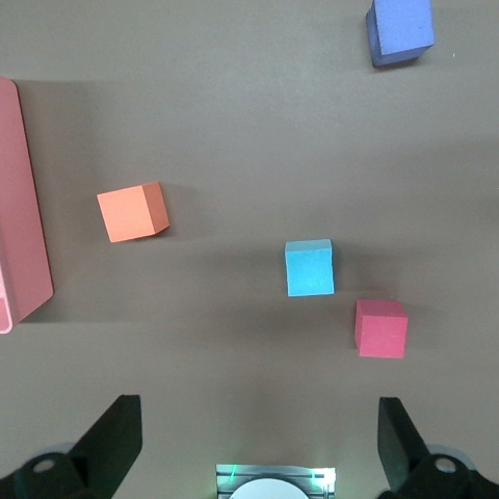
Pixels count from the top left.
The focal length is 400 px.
**distance gripper fingertips→the block located at 310,278? Reply in plain English.**
Measured from the fingertips, the block located at 310,278 is 34.7 cm away.

